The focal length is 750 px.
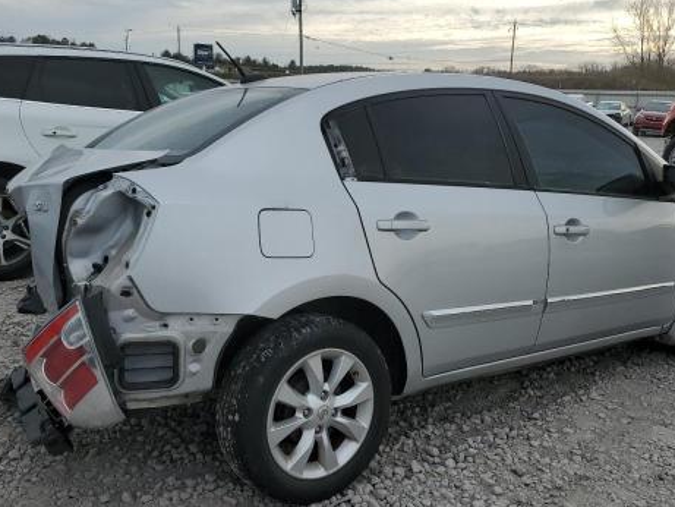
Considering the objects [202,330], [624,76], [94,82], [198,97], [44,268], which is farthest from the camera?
[624,76]

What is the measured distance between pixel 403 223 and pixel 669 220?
6.09ft

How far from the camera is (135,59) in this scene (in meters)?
6.68

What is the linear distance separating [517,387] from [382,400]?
1.32 m

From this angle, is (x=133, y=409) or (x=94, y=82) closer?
(x=133, y=409)

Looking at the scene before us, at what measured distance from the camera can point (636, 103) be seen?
44.5 meters

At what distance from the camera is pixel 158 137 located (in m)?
3.14

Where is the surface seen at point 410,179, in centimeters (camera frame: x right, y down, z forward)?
(29, -29, 300)

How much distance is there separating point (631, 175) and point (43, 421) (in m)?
2.98

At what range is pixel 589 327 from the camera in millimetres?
3634

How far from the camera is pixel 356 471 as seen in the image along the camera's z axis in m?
2.81

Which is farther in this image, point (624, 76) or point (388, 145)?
point (624, 76)

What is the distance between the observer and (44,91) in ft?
20.1

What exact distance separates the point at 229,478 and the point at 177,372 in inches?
26.9

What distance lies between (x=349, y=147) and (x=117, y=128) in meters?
1.38

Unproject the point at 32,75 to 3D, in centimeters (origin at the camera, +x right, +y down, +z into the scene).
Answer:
(-242, -141, 610)

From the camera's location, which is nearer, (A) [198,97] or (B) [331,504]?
(B) [331,504]

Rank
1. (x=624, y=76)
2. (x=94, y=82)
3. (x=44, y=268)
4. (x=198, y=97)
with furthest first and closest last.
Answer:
(x=624, y=76) > (x=94, y=82) > (x=198, y=97) > (x=44, y=268)

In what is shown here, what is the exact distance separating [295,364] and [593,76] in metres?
65.6

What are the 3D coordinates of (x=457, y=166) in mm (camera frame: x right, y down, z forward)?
(505, -365, 3169)

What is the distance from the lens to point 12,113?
584 cm

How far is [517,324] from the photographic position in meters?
3.30

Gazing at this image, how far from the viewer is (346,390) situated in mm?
2810
